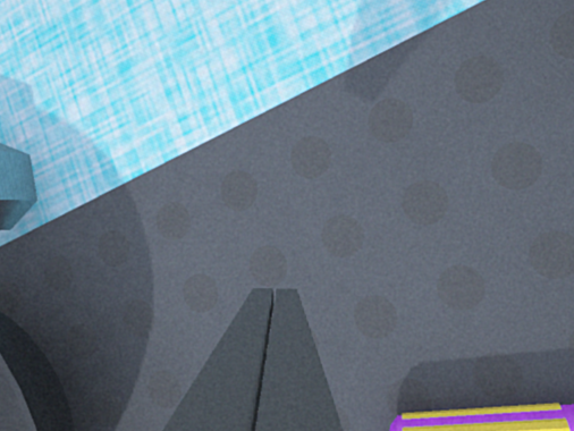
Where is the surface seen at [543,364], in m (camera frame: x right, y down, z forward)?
(0.090, 0.052, 0.140)

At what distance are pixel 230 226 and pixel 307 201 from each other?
35 millimetres

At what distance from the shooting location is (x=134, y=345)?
19.3 cm

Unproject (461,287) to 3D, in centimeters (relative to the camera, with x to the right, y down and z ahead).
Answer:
(6.4, 2.6, 14.8)

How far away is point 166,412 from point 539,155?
7.25 inches

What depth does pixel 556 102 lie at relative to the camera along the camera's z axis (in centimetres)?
13.8

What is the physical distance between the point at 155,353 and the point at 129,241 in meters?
0.051

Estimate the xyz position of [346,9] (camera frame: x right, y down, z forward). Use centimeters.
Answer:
(2.3, -7.9, 16.0)

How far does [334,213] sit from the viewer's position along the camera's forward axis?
163mm

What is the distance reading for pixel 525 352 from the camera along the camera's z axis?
142mm

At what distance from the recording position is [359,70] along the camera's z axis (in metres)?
0.159

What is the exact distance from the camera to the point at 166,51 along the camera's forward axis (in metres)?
0.185

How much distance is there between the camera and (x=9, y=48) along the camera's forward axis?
212mm

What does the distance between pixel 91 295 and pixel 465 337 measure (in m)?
0.164

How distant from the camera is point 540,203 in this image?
0.459 ft

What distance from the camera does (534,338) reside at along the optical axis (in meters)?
0.141
